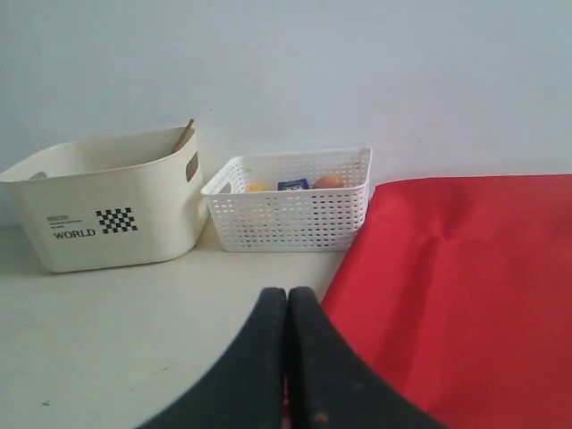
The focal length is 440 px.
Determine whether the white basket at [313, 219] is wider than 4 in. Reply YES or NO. YES
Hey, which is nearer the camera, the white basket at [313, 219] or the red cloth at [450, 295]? red cloth
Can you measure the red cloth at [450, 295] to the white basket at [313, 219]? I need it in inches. 7.2
